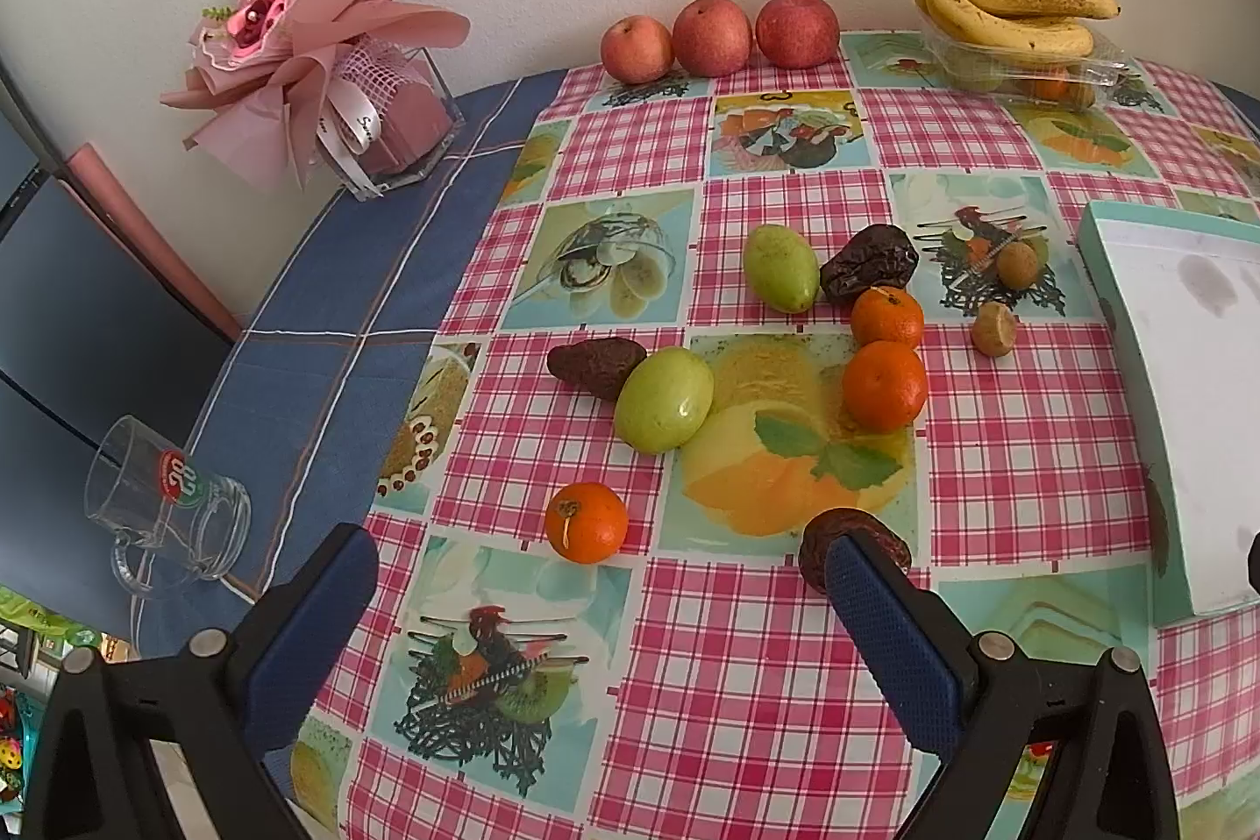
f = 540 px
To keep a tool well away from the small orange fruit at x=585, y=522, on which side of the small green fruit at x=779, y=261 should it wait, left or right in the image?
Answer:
right
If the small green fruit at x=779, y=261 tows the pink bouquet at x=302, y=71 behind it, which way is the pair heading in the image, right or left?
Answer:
right
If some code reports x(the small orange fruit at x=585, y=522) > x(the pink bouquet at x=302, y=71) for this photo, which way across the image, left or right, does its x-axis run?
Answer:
right
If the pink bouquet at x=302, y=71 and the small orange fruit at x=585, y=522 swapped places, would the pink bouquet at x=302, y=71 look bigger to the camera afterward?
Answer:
yes
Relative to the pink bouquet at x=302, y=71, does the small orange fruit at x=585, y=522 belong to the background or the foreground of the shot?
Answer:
the foreground
